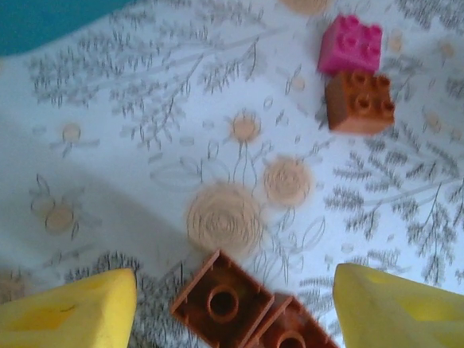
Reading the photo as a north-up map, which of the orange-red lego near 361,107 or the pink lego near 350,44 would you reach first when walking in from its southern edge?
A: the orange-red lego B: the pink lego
A
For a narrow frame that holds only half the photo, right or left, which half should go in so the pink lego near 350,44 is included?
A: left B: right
B
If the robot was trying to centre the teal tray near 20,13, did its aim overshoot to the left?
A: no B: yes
A
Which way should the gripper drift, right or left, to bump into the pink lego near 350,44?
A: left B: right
B
